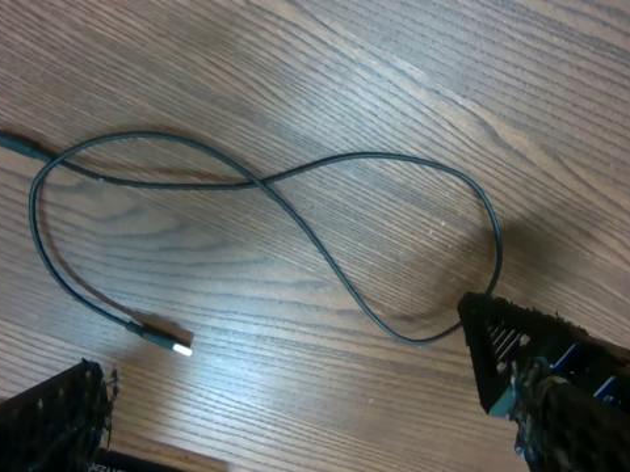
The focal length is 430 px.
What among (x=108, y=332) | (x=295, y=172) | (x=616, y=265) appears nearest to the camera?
(x=295, y=172)

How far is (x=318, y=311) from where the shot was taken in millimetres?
332

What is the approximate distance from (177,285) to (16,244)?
0.11 metres

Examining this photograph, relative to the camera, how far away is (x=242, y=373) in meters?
0.34

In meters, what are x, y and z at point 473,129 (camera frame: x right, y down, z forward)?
(0.113, -0.076, 0.303)

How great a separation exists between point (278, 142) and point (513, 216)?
0.616 feet

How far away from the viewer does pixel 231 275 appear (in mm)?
315

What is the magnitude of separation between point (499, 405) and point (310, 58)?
0.782 feet

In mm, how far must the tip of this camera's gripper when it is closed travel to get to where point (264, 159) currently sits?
218

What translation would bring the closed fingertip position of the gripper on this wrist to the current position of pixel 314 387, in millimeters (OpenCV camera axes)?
(0, 92, 257)

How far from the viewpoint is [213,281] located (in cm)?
31.5

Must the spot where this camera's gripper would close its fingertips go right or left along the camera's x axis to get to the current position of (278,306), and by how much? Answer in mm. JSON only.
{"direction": "left", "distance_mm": 27}

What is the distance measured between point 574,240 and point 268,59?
27.3cm

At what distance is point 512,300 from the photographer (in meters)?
0.35

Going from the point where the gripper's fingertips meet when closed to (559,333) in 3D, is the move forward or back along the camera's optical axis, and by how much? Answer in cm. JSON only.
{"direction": "forward", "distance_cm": 12.4}

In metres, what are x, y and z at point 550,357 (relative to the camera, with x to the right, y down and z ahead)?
(0.122, 0.063, 0.218)

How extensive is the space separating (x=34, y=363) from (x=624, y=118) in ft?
1.57

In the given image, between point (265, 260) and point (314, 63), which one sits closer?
point (314, 63)

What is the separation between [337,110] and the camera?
289 mm

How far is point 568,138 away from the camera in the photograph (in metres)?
0.31

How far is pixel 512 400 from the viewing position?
23.2 cm

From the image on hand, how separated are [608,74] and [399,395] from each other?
295 mm

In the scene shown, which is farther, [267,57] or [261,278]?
[261,278]

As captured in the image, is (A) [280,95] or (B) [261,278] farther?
(B) [261,278]

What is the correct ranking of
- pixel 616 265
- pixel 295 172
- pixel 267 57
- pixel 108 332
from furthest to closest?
1. pixel 616 265
2. pixel 108 332
3. pixel 295 172
4. pixel 267 57

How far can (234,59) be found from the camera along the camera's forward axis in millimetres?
272

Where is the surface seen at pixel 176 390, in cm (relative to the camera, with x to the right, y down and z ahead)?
(-11.0, 12.3, 33.8)
